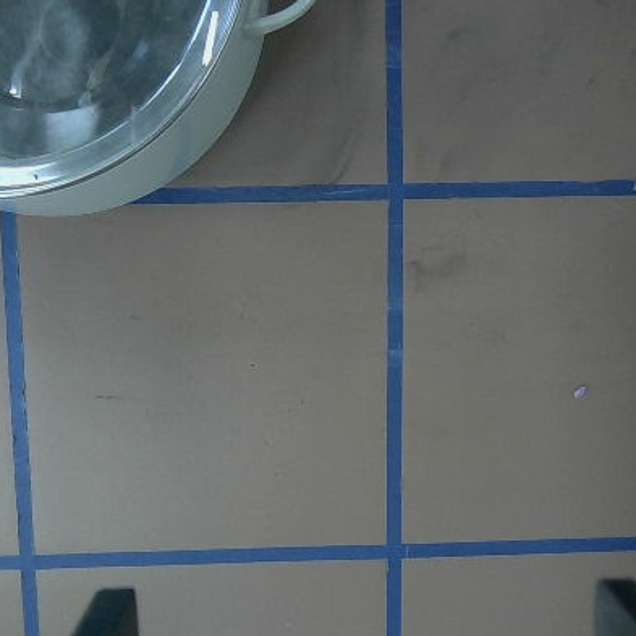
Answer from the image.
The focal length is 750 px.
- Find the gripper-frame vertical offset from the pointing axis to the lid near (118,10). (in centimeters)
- The gripper should go 20.5 cm up.
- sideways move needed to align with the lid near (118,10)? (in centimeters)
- Just about 11.5 cm left.
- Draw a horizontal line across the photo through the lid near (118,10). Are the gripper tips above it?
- No.
